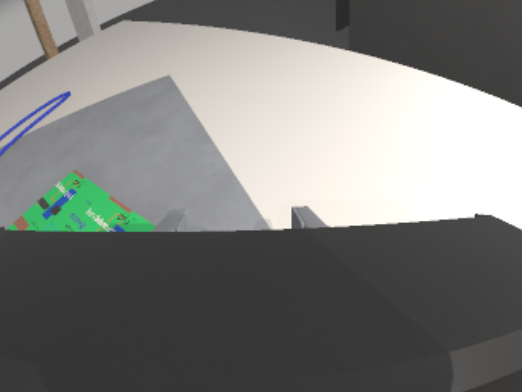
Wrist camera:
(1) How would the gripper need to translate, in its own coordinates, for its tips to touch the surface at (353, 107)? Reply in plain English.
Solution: Travel 114 mm right, 63 mm up and 169 mm forward.
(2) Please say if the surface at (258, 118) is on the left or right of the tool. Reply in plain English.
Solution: Going by the photo, right.
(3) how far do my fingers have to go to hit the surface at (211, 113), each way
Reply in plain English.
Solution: Go 27 mm left, 55 mm up and 193 mm forward.
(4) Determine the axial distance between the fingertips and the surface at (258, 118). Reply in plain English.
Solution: Looks like 173 mm.
